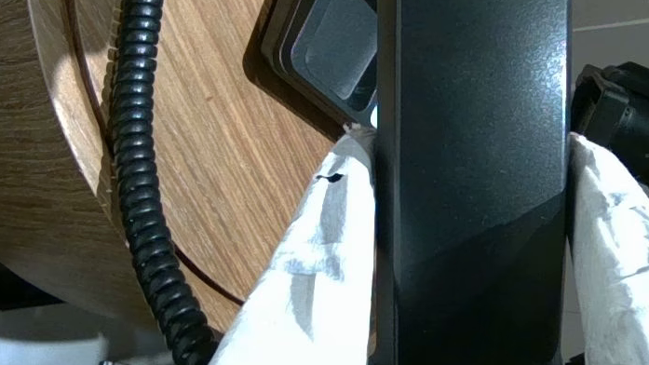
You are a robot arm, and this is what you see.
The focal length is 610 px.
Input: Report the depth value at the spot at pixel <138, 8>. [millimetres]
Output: 268 mm
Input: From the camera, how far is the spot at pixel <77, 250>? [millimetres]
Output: 293 mm
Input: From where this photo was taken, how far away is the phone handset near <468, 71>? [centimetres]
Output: 9.3 cm
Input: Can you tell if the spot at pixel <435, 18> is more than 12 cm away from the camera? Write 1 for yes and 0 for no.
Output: 0
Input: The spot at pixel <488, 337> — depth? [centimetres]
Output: 9.4 cm
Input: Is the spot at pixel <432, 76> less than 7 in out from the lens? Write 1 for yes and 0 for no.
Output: 1
